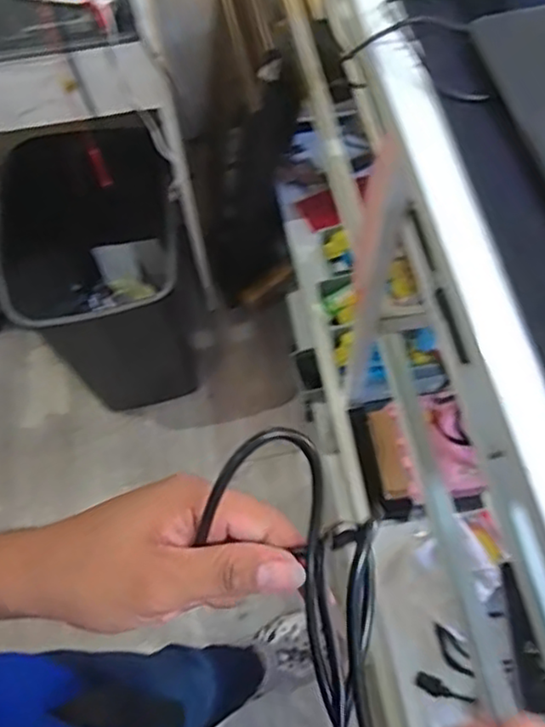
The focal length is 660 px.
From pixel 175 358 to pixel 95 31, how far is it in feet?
2.821

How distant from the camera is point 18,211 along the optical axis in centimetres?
139.0

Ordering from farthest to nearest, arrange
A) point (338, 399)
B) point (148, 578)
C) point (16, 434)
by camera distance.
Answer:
point (16, 434) > point (338, 399) > point (148, 578)

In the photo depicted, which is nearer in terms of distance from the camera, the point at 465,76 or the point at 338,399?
the point at 465,76

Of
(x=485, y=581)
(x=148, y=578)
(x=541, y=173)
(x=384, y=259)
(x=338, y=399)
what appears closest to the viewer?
(x=148, y=578)

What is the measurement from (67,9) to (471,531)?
1.003 m

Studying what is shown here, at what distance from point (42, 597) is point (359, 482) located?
881 millimetres

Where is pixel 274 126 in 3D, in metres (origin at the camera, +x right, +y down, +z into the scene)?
(0.004, -0.417, 1.149)

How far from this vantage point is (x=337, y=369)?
1176 mm

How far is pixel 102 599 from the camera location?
0.304 metres

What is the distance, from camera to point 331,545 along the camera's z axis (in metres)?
0.312

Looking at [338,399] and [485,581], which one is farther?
[338,399]

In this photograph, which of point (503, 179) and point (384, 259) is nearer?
point (503, 179)

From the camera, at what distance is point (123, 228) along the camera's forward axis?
148.8cm

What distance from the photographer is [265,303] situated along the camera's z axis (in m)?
1.573

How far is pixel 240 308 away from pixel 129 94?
0.683 m

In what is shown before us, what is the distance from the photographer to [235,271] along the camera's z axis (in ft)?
5.141

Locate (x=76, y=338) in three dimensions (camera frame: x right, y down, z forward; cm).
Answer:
(-47.3, -6.0, 161.1)

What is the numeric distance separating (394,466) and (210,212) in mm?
632

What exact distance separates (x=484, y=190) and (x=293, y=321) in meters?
1.099

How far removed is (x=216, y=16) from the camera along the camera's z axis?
1.395m

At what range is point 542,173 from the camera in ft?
1.497

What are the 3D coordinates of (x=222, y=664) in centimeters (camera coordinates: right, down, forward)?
(-8.8, 53.2, 117.9)
